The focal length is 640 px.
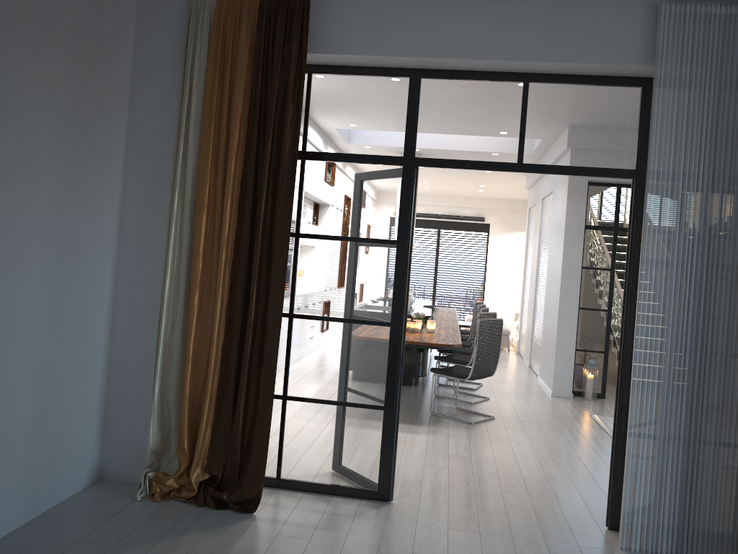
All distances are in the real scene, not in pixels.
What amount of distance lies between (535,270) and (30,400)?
327 inches

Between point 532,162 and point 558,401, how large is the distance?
4.55 metres

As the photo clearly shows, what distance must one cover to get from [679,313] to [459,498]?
179cm

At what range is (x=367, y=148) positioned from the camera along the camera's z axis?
13.2 ft

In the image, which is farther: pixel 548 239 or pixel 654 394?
pixel 548 239

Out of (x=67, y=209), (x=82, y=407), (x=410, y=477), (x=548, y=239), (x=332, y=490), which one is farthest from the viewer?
(x=548, y=239)

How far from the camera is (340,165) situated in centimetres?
405

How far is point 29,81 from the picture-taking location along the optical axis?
3.07 m

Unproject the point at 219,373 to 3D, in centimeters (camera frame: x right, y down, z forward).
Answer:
(-89, 67, 380)

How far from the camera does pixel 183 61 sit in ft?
12.8

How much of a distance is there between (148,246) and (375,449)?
1.89m

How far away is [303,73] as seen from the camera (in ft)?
12.2

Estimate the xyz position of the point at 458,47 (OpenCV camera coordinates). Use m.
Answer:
(0.52, -1.24, 3.74)

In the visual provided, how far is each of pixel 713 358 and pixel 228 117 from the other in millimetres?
3086

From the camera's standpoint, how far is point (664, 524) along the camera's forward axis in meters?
3.51

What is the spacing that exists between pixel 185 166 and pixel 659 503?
335 centimetres

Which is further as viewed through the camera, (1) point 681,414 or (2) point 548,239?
(2) point 548,239

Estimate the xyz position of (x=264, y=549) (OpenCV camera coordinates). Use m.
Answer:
(-0.52, 1.45, 3.21)

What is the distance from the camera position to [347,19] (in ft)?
12.6

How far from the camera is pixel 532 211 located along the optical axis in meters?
11.6

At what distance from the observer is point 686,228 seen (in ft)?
11.6

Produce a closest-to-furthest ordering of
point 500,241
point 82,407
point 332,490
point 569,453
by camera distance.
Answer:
1. point 82,407
2. point 332,490
3. point 569,453
4. point 500,241
